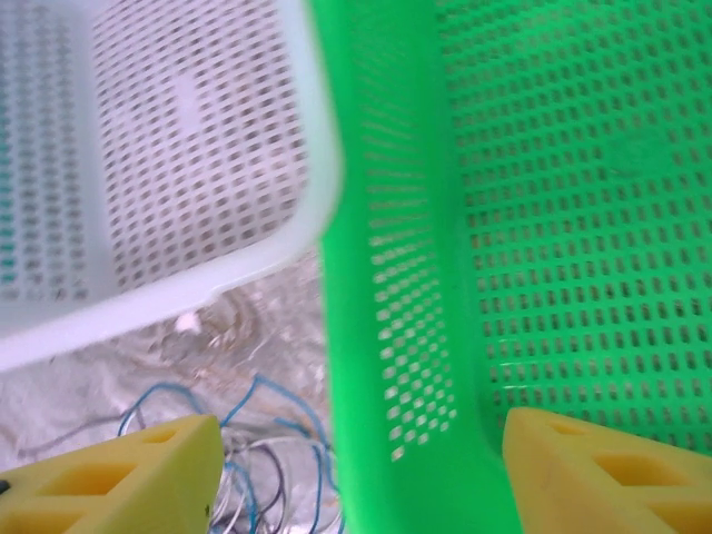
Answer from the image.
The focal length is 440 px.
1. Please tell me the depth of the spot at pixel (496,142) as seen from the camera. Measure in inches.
Maybe 9.3 inches.
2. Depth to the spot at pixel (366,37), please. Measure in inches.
Roughly 7.8 inches.
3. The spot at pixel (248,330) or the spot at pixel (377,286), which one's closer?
That's the spot at pixel (377,286).
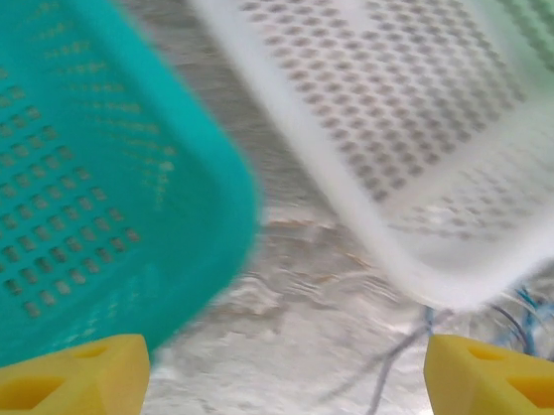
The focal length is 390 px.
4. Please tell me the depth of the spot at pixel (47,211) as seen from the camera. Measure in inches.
Maybe 8.4 inches.
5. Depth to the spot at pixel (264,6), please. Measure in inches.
Roughly 10.3 inches.
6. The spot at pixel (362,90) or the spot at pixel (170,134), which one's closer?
That's the spot at pixel (170,134).
